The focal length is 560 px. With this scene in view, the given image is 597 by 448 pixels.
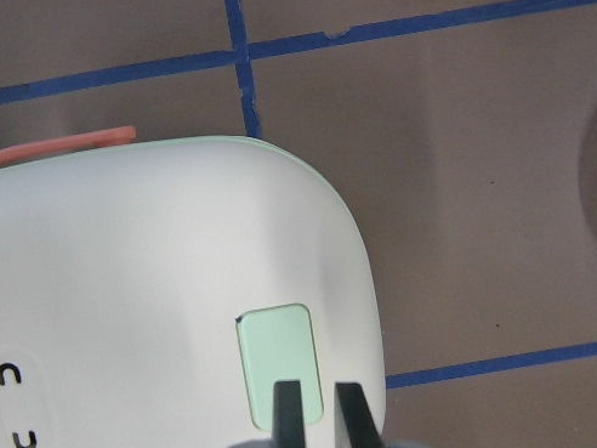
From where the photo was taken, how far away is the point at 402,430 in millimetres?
410

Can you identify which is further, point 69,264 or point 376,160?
point 376,160

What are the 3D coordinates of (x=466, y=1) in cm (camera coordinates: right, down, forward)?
(10.7, -14.1, 35.7)

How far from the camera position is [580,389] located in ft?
1.346

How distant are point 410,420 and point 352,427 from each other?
0.292 metres

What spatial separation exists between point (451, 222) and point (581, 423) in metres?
0.180

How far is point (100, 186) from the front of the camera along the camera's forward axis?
0.192 metres

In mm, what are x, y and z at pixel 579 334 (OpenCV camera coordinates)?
(198, 78, 403)

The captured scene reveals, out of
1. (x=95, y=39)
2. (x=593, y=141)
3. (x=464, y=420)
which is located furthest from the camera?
(x=464, y=420)

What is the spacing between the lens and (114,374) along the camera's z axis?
0.196m

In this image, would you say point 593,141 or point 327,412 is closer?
point 327,412

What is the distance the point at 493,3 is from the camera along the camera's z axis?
358 millimetres

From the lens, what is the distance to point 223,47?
35.6 centimetres

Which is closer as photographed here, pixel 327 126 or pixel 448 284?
pixel 327 126

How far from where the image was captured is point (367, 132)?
1.210 feet

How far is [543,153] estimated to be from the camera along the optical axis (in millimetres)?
377

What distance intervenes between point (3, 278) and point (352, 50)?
0.831ft

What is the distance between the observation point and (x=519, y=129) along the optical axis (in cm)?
37.4

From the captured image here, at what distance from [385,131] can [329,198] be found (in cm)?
17.4

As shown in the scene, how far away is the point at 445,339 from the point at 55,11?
33.9cm

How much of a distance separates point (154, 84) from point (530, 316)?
0.301 m

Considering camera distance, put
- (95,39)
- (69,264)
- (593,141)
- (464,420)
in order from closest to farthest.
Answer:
(69,264)
(95,39)
(593,141)
(464,420)

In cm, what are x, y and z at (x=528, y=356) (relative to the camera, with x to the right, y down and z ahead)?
(16.2, 9.3, 40.4)
